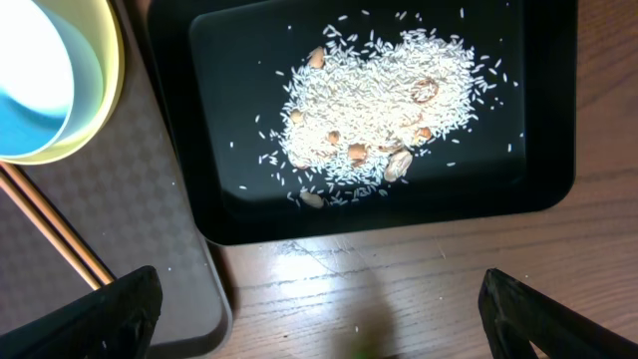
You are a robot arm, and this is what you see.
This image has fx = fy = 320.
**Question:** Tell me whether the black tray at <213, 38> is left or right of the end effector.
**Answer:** left

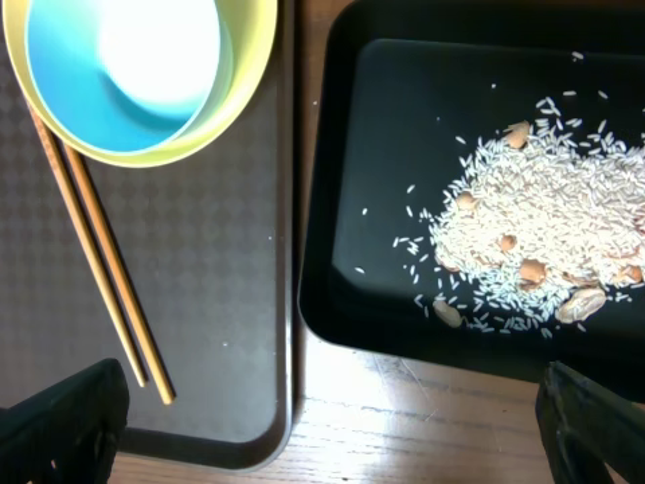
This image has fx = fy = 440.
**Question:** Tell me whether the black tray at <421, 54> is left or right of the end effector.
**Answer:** right

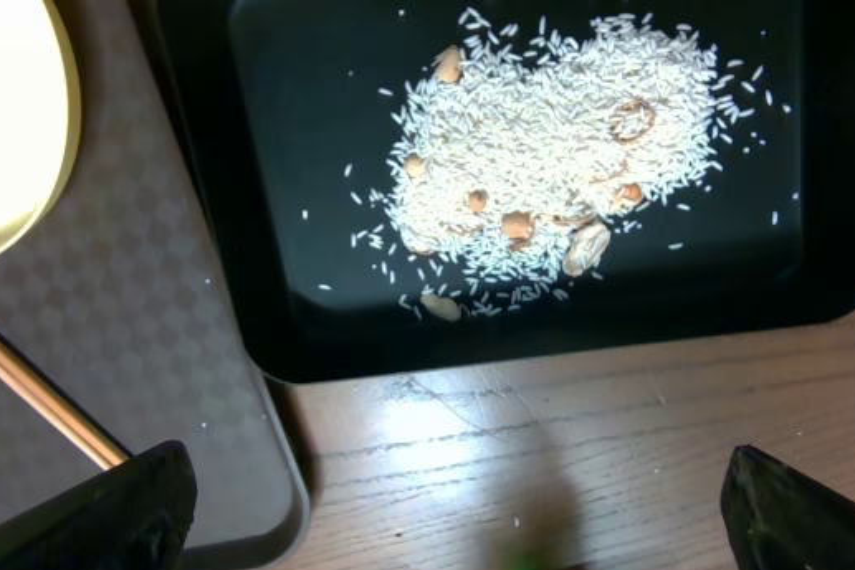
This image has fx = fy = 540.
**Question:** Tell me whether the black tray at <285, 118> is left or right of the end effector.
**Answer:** left

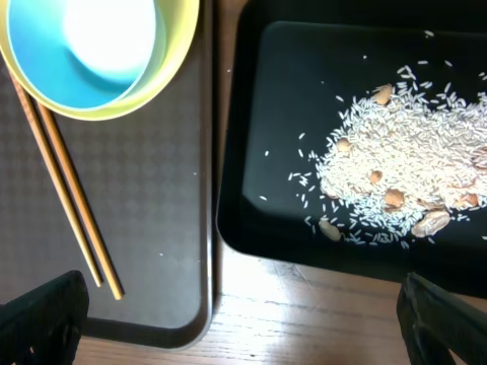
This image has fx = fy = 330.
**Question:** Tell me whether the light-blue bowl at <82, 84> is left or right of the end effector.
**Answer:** left

